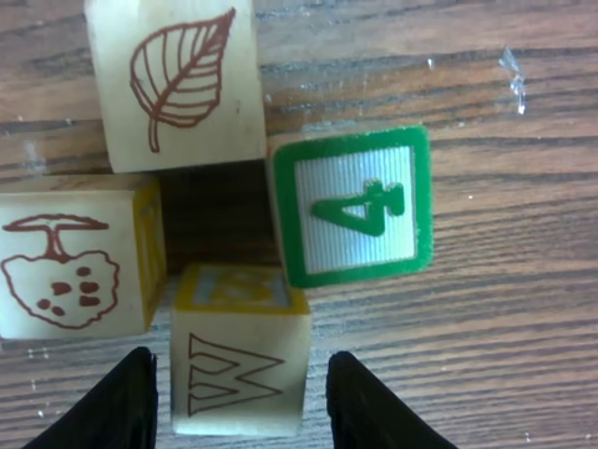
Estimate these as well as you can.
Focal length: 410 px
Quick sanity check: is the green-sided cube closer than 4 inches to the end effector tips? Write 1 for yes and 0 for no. 1
